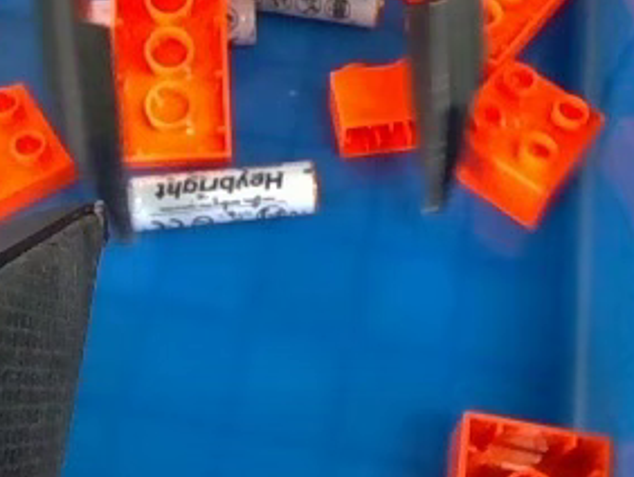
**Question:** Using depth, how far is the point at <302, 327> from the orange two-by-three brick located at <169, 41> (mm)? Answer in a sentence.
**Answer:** Taking depth into account, the point at <302, 327> and the orange two-by-three brick located at <169, 41> are 77 mm apart.

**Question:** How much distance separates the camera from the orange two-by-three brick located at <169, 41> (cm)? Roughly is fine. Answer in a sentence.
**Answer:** Relative to the camera, the orange two-by-three brick located at <169, 41> sits at a depth of 22 cm.

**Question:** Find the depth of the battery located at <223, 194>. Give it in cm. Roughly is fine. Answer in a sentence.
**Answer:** The battery located at <223, 194> has a depth from the camera of 21 cm.

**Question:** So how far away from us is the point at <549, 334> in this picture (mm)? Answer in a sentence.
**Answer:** Looking through the camera, the point at <549, 334> is about 204 mm away.

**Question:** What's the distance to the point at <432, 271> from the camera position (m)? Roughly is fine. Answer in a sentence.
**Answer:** The depth of the point at <432, 271> is 0.21 m.

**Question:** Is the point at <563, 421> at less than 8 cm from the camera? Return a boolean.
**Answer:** False

